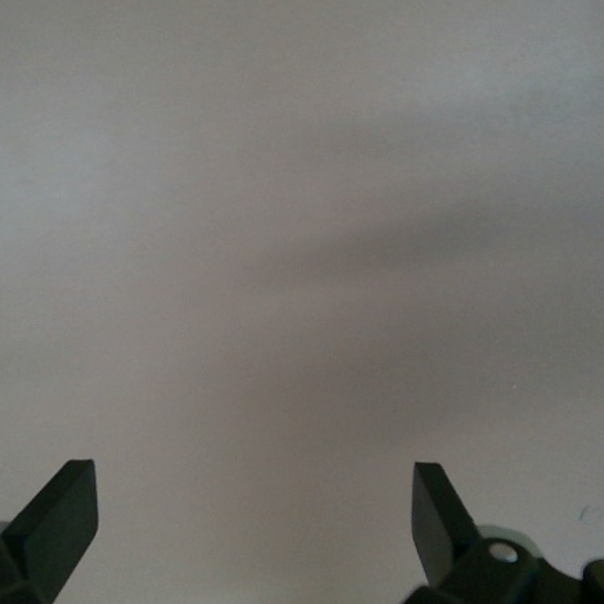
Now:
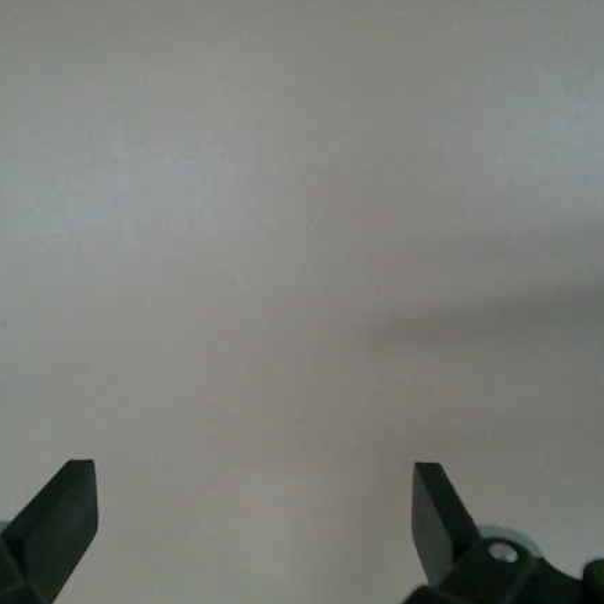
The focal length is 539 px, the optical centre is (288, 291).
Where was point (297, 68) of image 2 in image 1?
[172, 95]
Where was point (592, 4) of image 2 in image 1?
out of view
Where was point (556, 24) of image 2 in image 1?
[497, 24]
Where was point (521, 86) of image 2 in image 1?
[459, 105]
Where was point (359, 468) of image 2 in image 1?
[298, 562]
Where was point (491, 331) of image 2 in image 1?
[437, 396]
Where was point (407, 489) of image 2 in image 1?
[355, 575]
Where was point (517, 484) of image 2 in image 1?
hidden
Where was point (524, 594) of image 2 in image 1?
on the gripper
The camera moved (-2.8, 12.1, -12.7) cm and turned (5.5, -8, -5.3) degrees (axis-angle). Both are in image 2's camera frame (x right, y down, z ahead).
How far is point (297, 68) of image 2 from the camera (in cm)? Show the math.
Same point in image 1: (172, 95)
Lens distortion: small
With the camera's turn undone = (172, 95) rotated by (-5.5, 8, 5.3) degrees = (266, 149)
Disparity in y = 149 - 68 = 81 px
Pixels from centre = 149 - 291 = -142 px
Depth = (focal length * move down - pixels from centre * move ahead) / disparity = (539 * 12.1 - (-142) * (-12.7)) / 81 = (6521.9 - 1803.4) / 81 = 4718.5 / 81 = 58.3 cm
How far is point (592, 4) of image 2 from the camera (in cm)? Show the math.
Same point in image 1: out of view, so can't triangulate
Depth by eye: about 55.7 cm
